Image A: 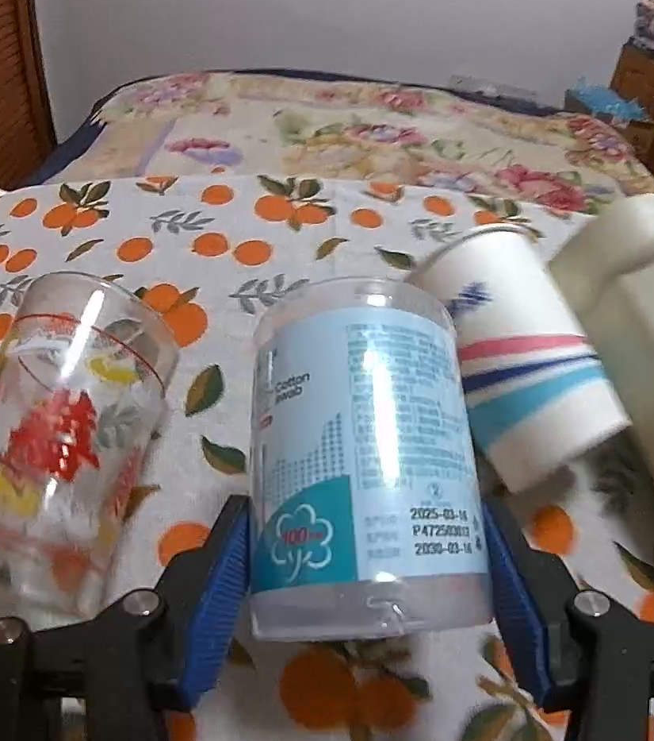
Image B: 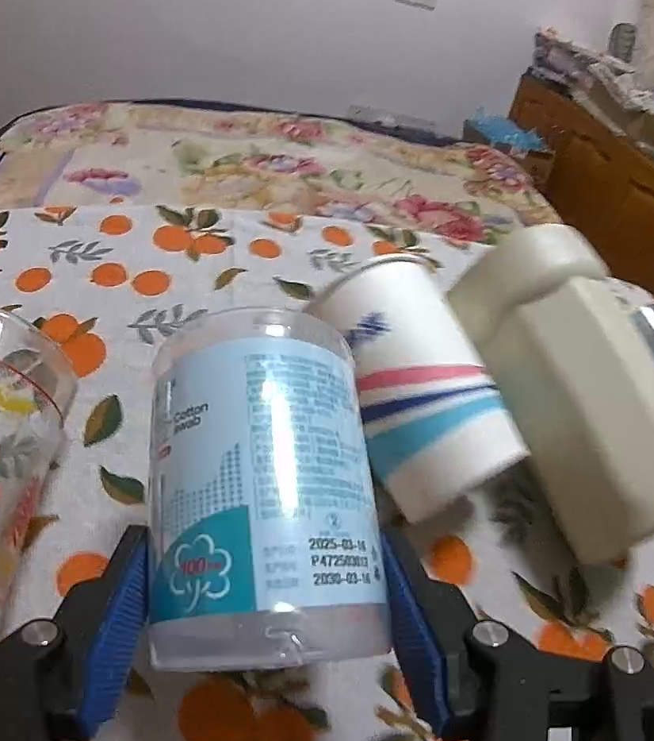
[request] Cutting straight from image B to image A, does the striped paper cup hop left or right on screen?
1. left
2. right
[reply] 2
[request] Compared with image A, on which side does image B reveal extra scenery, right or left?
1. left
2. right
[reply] 2
